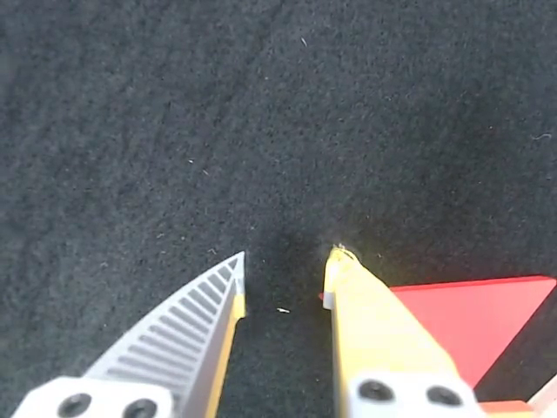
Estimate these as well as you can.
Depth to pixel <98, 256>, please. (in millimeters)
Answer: Around 140 mm.
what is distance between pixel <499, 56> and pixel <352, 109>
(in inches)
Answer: They're about 2.5 in apart.
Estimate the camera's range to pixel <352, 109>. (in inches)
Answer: The depth is 5.8 in.
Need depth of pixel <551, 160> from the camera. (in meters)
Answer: 0.158 m.
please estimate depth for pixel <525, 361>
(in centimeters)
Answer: About 16.0 cm.
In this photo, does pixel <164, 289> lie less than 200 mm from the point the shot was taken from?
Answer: yes
